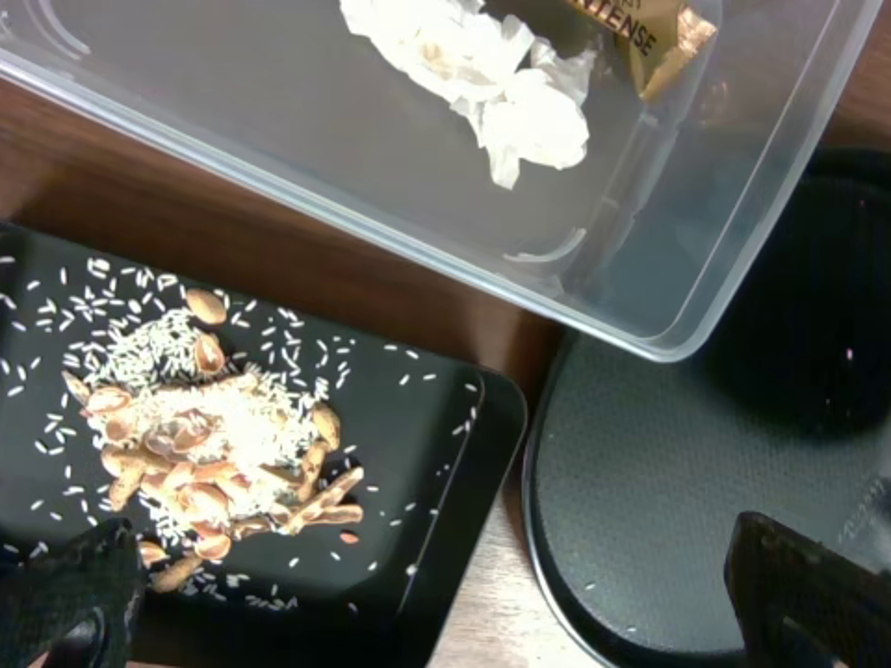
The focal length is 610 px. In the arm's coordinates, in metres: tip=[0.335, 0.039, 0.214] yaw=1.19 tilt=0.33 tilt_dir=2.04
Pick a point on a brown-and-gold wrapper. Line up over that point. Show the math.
Brown-and-gold wrapper: at (663, 30)
Where the gripper would land: (342, 310)
Error right in the picture ≈ 0.150 m
Error up in the picture ≈ 0.134 m
Picture right, in the arm's axes = (cos(yaw), sin(yaw)) = (cos(1.19), sin(1.19)) = (0.372, 0.928)
Picture up, in the arm's axes = (-sin(yaw), cos(yaw)) = (-0.928, 0.372)
Move = error right × picture right + error up × picture up = 0.150 × (0.372, 0.928) + 0.134 × (-0.928, 0.372) = (-0.069, 0.189) m
Target = tip + move = (0.335, 0.039) + (-0.069, 0.189) = (0.266, 0.228) m
Distance to move = √((-0.069)² + 0.189²) = 0.201 m
Lined up before the move (within 0.02 m)? 0.201 ≥ 0.02, so no
